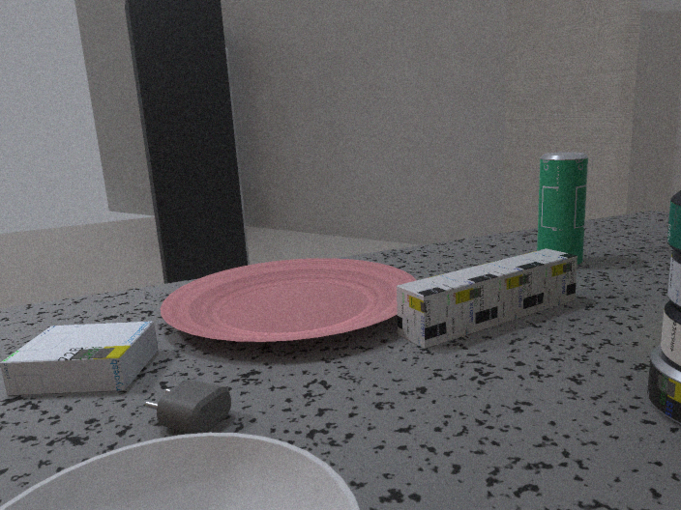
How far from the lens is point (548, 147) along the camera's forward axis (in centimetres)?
240.0

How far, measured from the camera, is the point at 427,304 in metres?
0.472

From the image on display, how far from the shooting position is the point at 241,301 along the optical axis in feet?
2.029

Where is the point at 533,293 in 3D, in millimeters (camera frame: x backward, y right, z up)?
(-538, 182, -36)

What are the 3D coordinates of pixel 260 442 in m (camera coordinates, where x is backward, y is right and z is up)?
(-0.281, -0.039, -0.092)

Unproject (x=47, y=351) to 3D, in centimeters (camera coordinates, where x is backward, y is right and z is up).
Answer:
(-45.3, -22.8, -7.5)

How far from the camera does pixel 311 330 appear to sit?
1.700 feet

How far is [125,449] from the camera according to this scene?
0.280 m

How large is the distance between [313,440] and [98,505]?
5.15 inches

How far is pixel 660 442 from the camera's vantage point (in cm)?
33.2

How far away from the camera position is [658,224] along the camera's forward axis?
0.876 m

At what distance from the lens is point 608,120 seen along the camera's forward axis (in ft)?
6.835

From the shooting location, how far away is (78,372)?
0.437m

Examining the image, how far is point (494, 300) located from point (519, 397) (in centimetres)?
13.3

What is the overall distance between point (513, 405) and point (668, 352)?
10.2 cm

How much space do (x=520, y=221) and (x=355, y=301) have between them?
2.214 metres

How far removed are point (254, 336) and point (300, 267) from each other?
0.215 metres

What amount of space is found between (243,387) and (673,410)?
0.953 ft
